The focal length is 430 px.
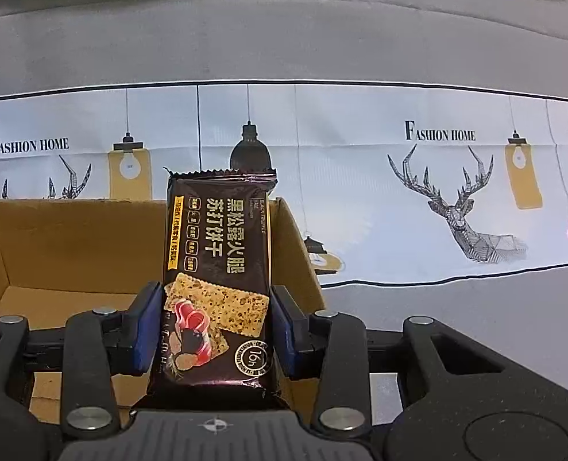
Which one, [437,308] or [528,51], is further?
[528,51]

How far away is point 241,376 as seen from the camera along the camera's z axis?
0.390 feet

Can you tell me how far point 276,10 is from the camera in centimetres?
55.7

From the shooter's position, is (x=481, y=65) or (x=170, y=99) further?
(x=481, y=65)

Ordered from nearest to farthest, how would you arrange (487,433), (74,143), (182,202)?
(487,433), (182,202), (74,143)

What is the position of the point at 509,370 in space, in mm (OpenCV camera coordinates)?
(44, 27, 71)

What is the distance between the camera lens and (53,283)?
15.16 inches

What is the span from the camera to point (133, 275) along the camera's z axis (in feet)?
1.289

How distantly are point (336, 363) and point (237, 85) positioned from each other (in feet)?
1.797

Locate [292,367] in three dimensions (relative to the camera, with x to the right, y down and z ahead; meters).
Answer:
(0.003, 0.032, 0.098)

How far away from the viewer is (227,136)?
0.580 metres

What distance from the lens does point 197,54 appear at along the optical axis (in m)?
0.552

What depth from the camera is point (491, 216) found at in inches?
24.21

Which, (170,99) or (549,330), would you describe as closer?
(549,330)

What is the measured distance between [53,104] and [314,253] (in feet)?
1.373

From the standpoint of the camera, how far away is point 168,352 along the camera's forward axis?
12.2 centimetres

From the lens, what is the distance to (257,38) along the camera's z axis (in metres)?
0.563

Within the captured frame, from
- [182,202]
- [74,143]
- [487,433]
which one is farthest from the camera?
[74,143]

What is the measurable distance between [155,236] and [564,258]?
0.588 metres

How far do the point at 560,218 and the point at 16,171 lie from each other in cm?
87.2

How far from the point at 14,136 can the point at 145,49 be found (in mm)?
233

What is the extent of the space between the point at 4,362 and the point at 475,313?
0.487 meters

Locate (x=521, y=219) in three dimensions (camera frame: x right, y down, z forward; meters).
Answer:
(0.385, -0.010, 0.616)
